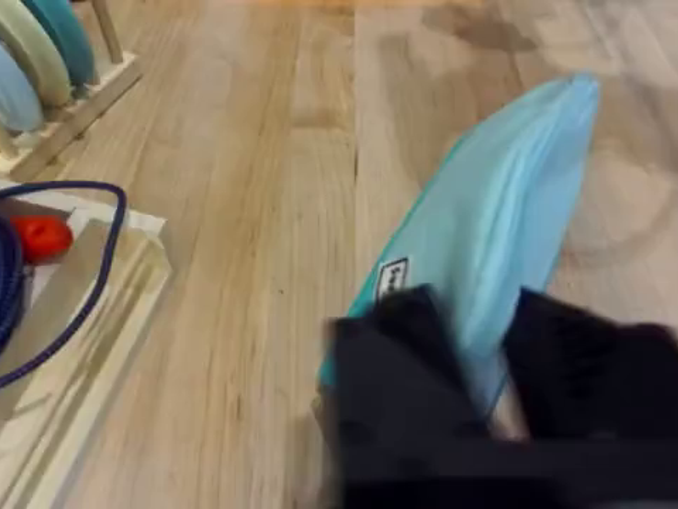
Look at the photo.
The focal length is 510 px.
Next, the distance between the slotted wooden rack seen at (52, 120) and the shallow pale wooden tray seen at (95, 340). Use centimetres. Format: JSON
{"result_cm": 15.6}
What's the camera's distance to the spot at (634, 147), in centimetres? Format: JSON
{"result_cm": 38.0}
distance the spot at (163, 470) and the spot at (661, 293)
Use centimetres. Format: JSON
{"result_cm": 28.8}
